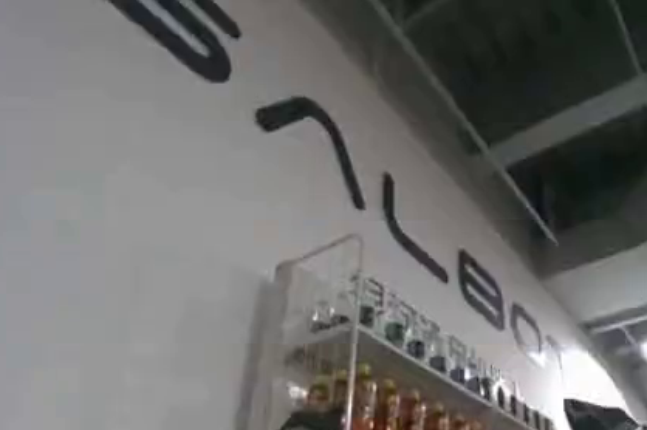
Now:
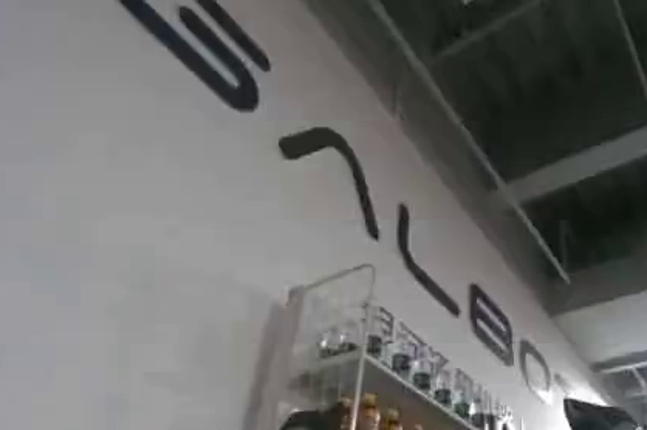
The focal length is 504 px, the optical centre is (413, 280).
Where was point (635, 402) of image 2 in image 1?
[625, 360]
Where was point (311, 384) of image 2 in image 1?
[305, 358]
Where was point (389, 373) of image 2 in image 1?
[383, 343]
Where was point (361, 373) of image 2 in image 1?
[355, 344]
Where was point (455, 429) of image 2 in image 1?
[452, 394]
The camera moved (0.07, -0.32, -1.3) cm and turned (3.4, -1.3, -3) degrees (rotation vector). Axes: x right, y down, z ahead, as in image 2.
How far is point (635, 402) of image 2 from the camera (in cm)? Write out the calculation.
Match in image 1: (625, 360)
Lens distortion: small
With the camera's turn undone = (625, 360) rotated by (-3.4, 1.3, 3) degrees = (636, 404)
Parallax in y = 404 - 402 = 2 px, too small to triangulate
Depth ≈ 506.0 cm
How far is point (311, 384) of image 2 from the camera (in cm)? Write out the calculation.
Match in image 1: (305, 358)
Lens distortion: small
With the camera's turn undone = (305, 358) rotated by (-3.4, 1.3, 3) degrees = (311, 383)
Parallax in y = 383 - 384 = -1 px, too small to triangulate
Depth ≈ 130.7 cm
